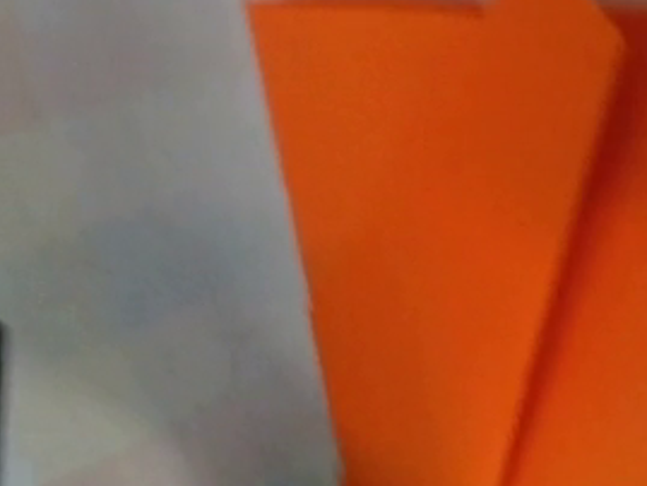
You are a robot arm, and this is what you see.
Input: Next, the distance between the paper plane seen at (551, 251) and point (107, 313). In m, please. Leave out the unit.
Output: 0.188
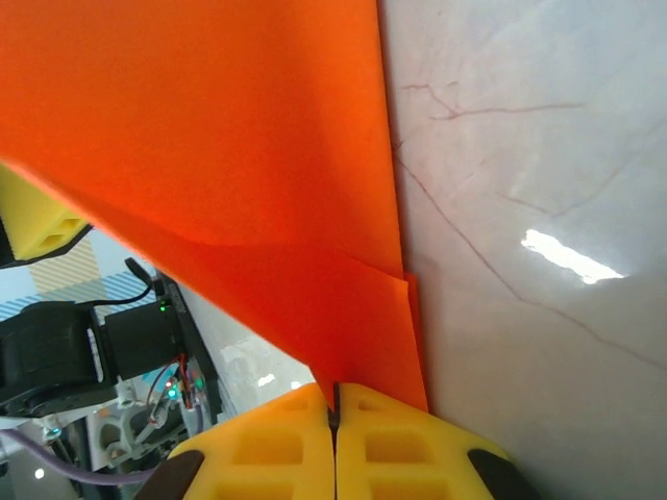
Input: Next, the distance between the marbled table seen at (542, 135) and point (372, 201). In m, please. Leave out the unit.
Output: 0.028
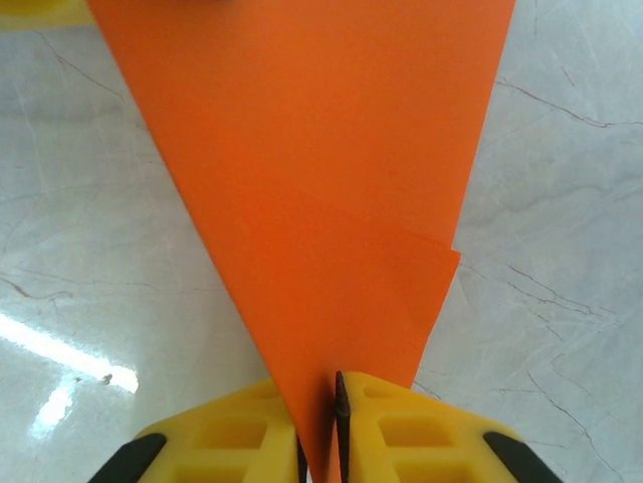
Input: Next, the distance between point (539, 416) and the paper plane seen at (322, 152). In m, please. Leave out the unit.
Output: 0.099
